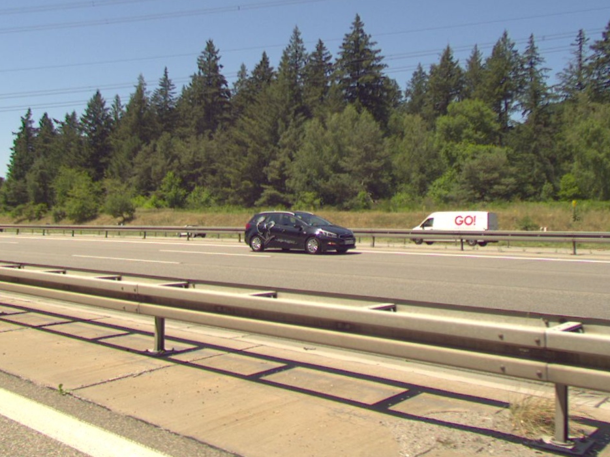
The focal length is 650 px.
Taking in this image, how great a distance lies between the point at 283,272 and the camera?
16.0 metres

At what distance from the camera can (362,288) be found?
12436 millimetres

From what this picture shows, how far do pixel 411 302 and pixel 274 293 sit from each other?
2.72 m

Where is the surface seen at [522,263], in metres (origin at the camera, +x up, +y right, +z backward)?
(-0.91, 5.80, -17.95)

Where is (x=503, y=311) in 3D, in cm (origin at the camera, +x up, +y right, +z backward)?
(-114, 279, -951)

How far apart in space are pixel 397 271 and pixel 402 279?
1928mm

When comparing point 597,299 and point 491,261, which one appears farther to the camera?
point 491,261

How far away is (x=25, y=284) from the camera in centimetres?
793

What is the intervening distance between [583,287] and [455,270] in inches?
155

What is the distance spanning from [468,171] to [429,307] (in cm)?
6742

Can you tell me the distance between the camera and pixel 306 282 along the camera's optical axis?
13580 mm

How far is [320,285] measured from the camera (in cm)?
1294

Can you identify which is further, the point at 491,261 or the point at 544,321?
the point at 491,261

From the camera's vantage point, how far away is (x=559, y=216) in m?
58.1

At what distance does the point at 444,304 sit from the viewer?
10.4 metres

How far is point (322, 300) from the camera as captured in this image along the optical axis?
11.0 metres

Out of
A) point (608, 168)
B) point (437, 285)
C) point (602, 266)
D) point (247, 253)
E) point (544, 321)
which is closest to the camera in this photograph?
point (544, 321)

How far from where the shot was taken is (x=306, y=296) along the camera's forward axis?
37.5 ft

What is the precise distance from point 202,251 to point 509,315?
17.1m

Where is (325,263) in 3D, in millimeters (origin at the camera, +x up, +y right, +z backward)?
(-968, 540, -18536)

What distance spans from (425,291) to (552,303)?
2.35 m

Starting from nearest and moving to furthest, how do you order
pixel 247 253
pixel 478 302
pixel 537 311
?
pixel 537 311, pixel 478 302, pixel 247 253

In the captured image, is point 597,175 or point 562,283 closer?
point 562,283
